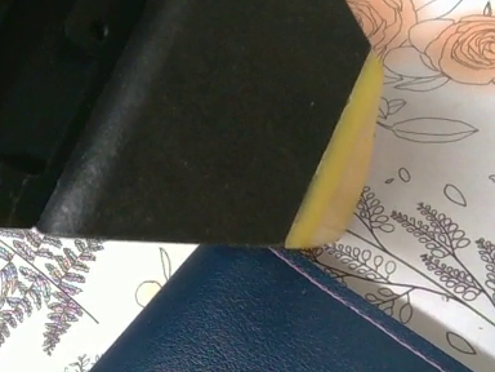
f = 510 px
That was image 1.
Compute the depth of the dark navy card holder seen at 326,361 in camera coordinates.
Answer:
approximately 10.1 cm
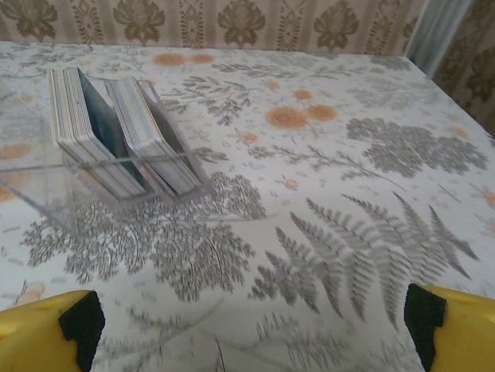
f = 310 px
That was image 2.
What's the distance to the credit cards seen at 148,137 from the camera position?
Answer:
approximately 18.2 cm
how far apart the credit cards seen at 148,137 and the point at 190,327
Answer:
approximately 10.8 cm
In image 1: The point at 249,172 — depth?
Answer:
approximately 7.5 cm
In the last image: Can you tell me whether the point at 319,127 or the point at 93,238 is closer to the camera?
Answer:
the point at 93,238
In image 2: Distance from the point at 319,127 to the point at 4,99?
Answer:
approximately 30.6 cm
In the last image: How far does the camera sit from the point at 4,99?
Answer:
approximately 29.9 cm
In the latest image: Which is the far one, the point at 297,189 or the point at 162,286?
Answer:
the point at 297,189
